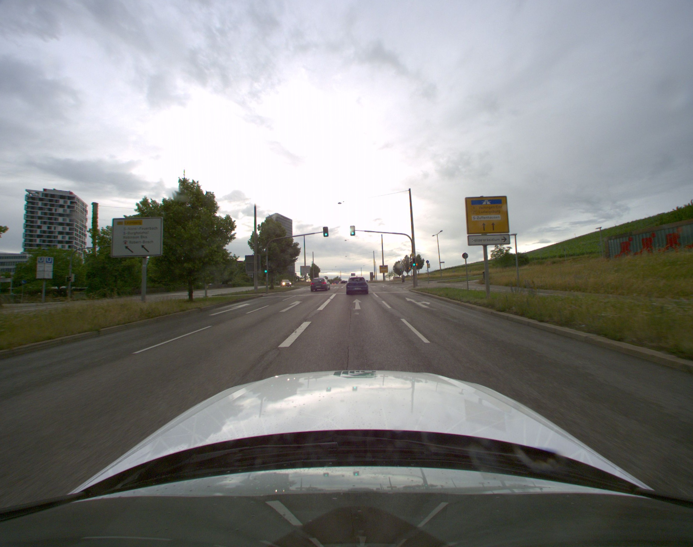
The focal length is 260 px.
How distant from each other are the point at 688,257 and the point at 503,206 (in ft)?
31.9

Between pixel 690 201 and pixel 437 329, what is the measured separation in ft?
207

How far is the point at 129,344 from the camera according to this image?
670 cm

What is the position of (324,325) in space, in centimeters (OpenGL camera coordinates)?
(-80, -161, -781)

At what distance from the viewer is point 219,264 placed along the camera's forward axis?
1780cm

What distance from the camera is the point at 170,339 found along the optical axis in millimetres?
6809

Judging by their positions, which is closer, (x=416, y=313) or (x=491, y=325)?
(x=491, y=325)

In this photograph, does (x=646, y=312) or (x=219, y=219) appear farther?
(x=219, y=219)

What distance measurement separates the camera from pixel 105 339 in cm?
747

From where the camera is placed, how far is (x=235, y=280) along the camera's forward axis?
7214 cm

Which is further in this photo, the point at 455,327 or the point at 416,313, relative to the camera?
the point at 416,313

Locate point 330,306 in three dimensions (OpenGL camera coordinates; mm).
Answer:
(-1006, -1661, -12575)

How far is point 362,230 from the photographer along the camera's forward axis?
27.6 meters

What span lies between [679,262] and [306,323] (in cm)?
1883

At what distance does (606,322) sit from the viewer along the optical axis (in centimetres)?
563

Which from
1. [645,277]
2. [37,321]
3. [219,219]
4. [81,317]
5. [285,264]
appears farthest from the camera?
[285,264]

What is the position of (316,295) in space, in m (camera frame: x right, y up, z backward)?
(-2.86, -1.88, -21.32)

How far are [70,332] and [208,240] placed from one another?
1075 centimetres

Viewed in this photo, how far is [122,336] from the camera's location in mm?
7838

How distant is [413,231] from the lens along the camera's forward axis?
31.7 metres

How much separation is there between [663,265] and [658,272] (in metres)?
1.24

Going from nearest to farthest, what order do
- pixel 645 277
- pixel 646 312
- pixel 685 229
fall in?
pixel 646 312 → pixel 645 277 → pixel 685 229

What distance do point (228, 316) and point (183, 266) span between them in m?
8.46
